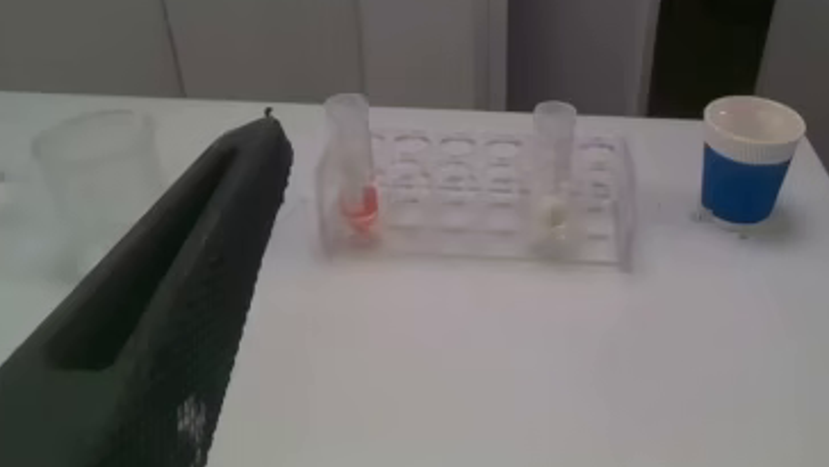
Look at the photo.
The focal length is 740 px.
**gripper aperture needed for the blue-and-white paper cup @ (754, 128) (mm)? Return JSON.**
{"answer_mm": 63}

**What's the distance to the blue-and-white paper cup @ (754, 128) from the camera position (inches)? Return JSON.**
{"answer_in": 23.2}

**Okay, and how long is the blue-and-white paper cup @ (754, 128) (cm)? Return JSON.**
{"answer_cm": 10.3}

